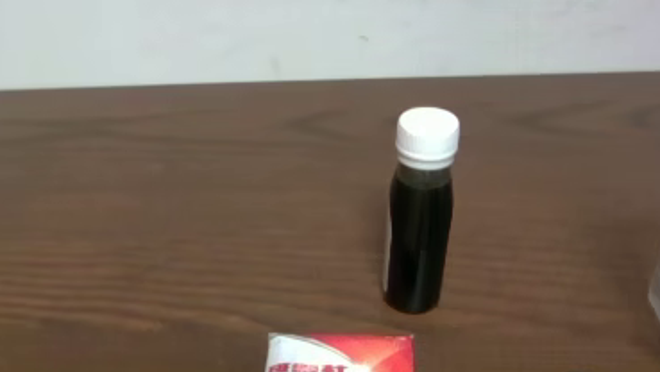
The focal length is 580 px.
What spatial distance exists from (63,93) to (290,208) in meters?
0.323

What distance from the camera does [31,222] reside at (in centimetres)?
40.0

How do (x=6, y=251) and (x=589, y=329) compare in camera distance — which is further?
(x=6, y=251)

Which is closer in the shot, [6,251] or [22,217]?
[6,251]

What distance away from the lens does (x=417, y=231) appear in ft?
1.013

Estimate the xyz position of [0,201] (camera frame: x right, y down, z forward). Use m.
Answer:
(-0.256, 0.012, 0.424)

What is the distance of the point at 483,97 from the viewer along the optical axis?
0.564 meters

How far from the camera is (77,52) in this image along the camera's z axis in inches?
22.48

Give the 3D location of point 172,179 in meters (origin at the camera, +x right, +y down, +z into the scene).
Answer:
(-0.125, -0.005, 0.449)

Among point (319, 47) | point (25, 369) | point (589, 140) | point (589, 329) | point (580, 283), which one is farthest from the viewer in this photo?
point (319, 47)

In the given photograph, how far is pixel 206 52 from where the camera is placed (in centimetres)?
57.7

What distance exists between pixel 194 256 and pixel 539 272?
215 millimetres

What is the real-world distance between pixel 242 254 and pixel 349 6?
292 millimetres

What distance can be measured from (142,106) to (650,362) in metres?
0.458

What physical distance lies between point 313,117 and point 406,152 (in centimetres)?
25.5

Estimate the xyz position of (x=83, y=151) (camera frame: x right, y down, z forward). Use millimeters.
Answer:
(-216, -31, 487)

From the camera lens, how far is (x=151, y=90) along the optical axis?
58.6 centimetres

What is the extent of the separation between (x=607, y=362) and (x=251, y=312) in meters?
0.189

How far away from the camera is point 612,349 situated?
12.59 inches

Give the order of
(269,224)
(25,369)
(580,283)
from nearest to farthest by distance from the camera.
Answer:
(25,369) → (580,283) → (269,224)

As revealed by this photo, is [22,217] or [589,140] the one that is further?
[589,140]

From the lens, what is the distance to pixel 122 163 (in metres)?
0.469

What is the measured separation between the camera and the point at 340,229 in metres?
0.399
